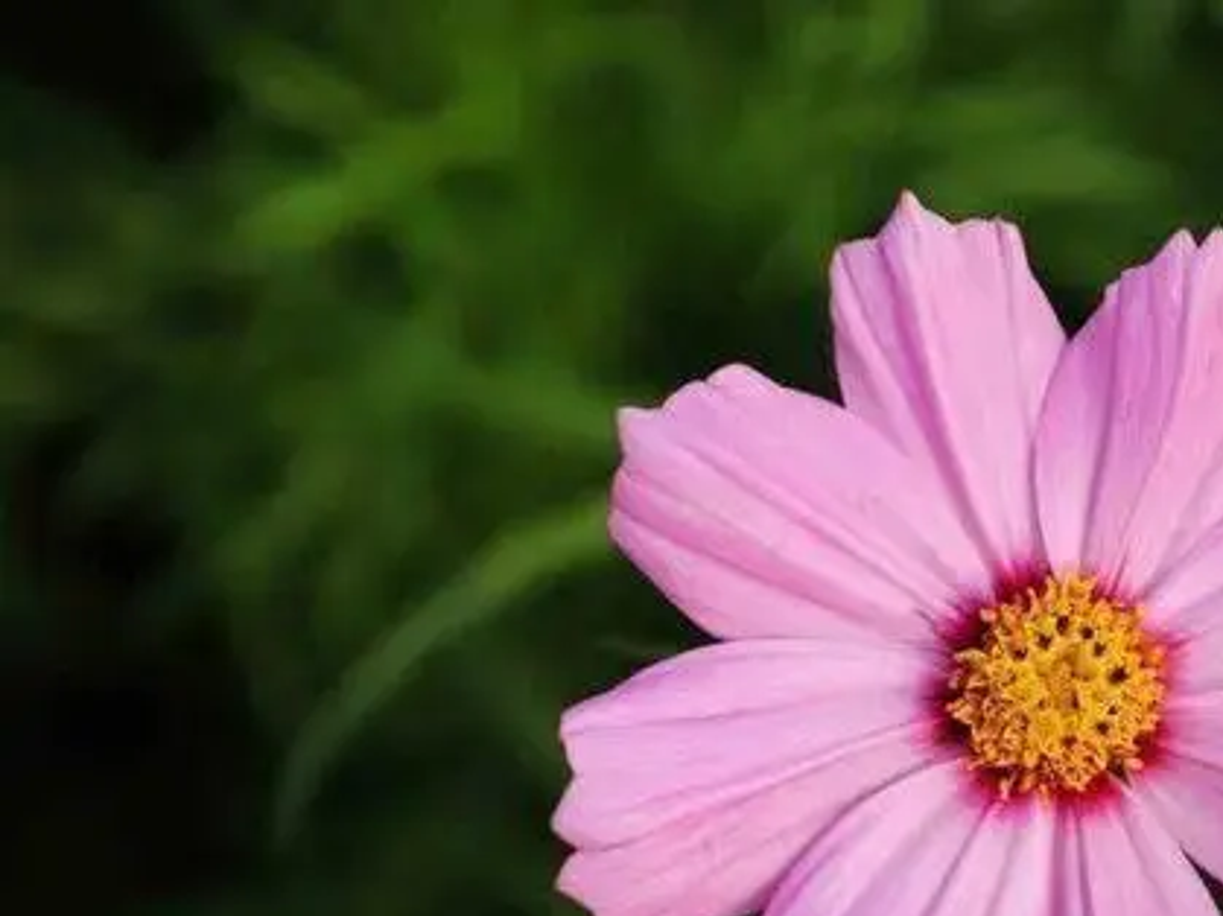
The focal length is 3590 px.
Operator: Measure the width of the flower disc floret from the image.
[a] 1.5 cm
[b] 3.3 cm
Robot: a
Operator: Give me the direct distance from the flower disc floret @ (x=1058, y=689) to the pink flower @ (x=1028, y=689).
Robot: 0.2 cm
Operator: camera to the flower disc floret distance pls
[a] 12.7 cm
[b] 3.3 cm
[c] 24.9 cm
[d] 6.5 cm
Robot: c
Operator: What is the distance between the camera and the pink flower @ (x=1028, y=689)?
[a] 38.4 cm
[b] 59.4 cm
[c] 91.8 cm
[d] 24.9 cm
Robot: d
